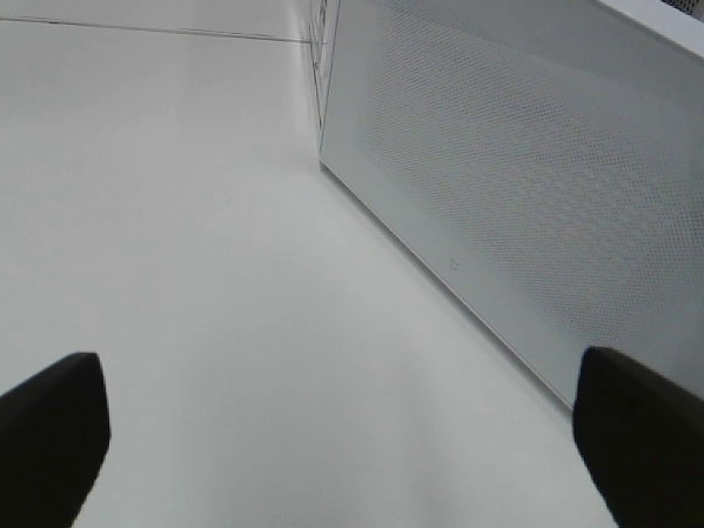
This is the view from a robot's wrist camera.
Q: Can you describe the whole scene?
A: A smooth, whitish surface fills most of the view, with nothing lying on it. On the right is a flat grey panel with a fine dotted texture, its lower edge running diagonally. Black gripper fingers poke in at the bottom left and bottom right.
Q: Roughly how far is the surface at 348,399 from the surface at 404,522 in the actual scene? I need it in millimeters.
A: 82
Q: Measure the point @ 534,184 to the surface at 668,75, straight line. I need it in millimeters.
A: 98
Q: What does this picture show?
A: It shows a mostly bare, pale surface with a grey panel covered in a fine dotted pattern beside it, and dark shapes at the lower corners.
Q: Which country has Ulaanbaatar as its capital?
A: Ulaanbaatar is the capital of Mongolia.
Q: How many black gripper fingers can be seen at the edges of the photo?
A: Two
